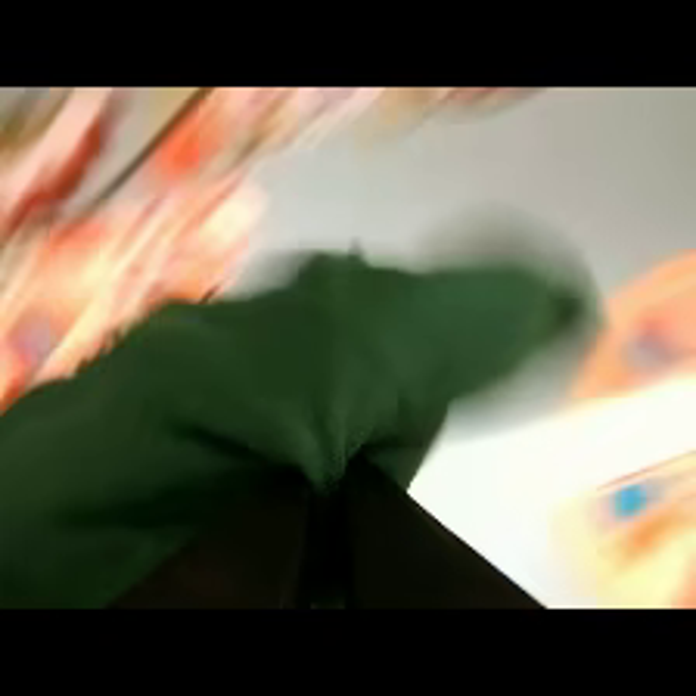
Input: camera distance: the spot at <281, 169> less than the spot at <607, 511>?
1. Yes
2. No
Output: 2. No
Input: Quick one: depth of the spot at <141, 197>?
1. 5.5 inches
2. 11.4 inches
3. 16.3 inches
4. 7.9 inches
Output: 3. 16.3 inches
Input: Where along the depth axis is the spot at <203, 253>, counting from the camera?
1. 8.8 inches
2. 28.6 inches
3. 15.8 inches
Output: 3. 15.8 inches
